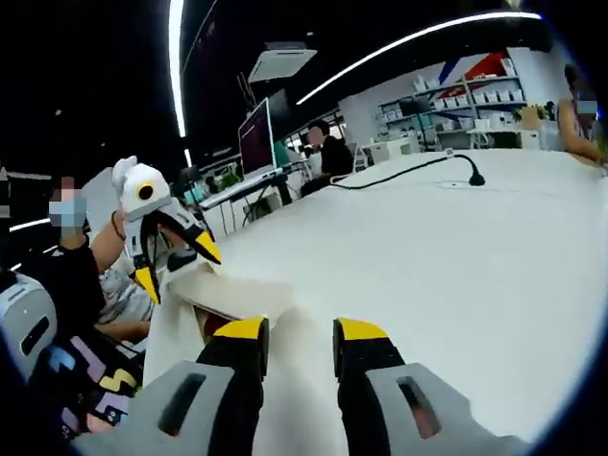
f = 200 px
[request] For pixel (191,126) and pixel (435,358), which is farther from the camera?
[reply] Pixel (191,126).
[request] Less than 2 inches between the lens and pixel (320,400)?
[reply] No.
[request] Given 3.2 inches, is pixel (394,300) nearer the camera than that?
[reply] No.
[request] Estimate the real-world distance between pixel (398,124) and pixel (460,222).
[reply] 204.1 inches.
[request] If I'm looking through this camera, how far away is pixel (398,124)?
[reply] 164.2 inches.
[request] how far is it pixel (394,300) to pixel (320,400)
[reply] 3.9 inches.
